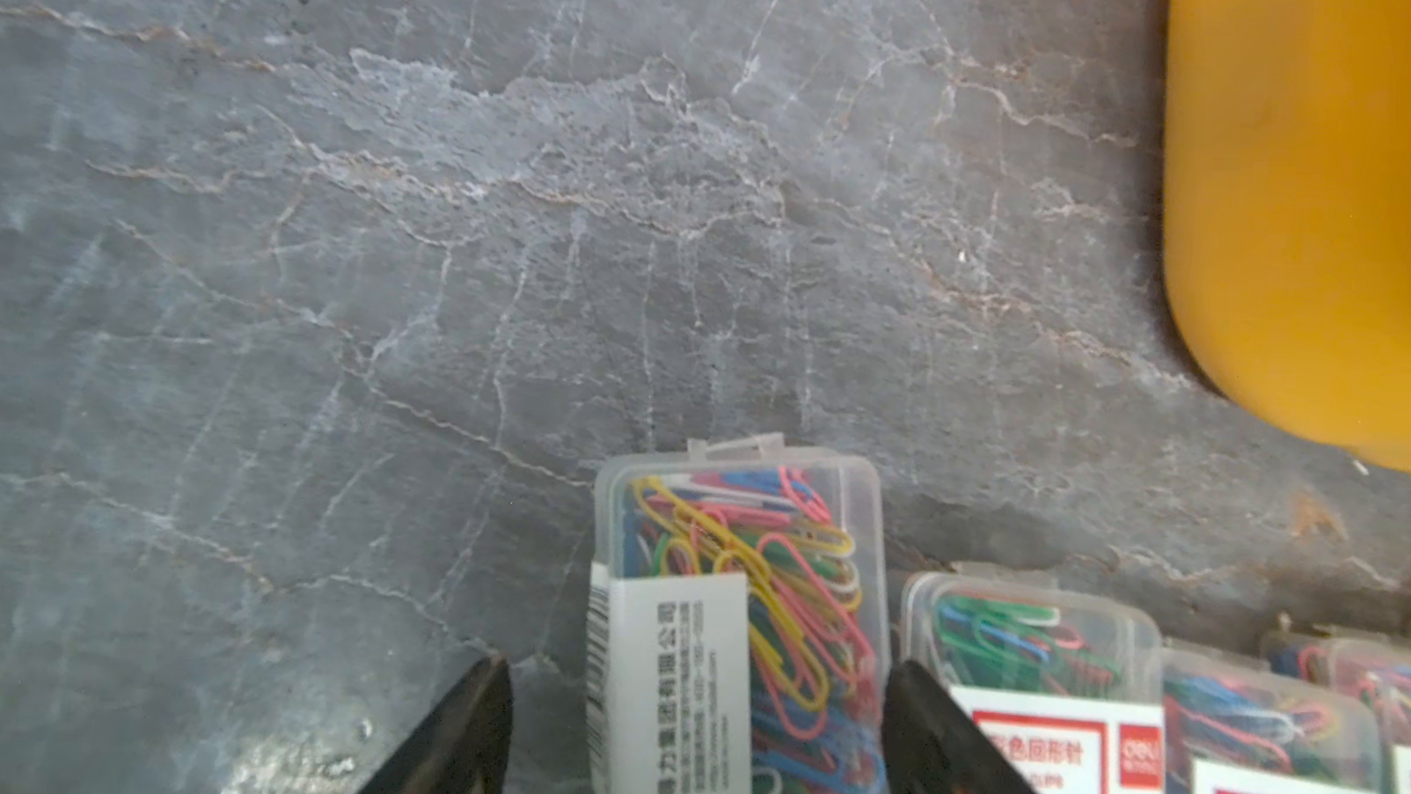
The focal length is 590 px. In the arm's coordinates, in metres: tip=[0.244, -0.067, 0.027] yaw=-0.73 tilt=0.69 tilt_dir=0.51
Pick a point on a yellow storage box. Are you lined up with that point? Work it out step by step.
Yellow storage box: at (1358, 21)
Where the gripper would land if lowered straight down: (700, 679)
Error right in the picture ≈ 0.120 m
Error up in the picture ≈ 0.109 m
Picture right, in the arm's axes = (cos(yaw), sin(yaw)) = (cos(-0.73), sin(-0.73)) = (0.745, -0.667)
Picture up, in the arm's axes = (-sin(yaw), cos(yaw)) = (0.667, 0.745)
Move = error right × picture right + error up × picture up = 0.120 × (0.745, -0.667) + 0.109 × (0.667, 0.745) = (0.162, 0.001) m
New position = tip + move = (0.244, -0.067) + (0.162, 0.001) = (0.406, -0.066) m
Distance to move = √(0.162² + 0.001²) = 0.162 m
Lined up (within 0.02 m)? 0.162 ≥ 0.02, so no
